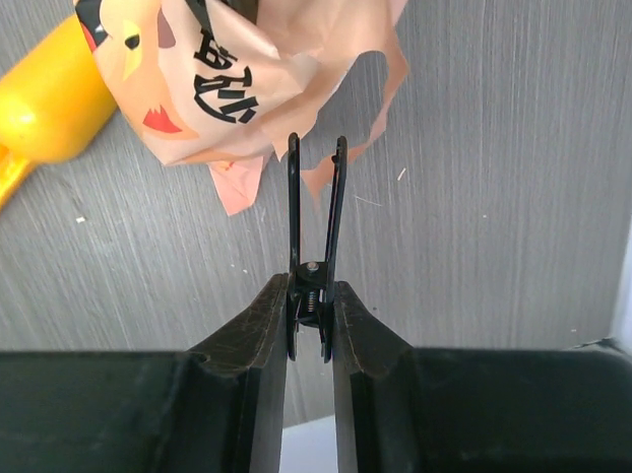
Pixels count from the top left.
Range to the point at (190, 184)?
32.2 cm

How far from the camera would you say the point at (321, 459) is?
42.6 cm

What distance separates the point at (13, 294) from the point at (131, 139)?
15.9 cm

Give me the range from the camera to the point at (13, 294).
31.7 cm

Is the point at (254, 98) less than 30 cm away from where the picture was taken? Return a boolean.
true

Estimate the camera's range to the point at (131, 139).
30.1 cm

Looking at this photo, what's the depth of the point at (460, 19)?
32.9 cm

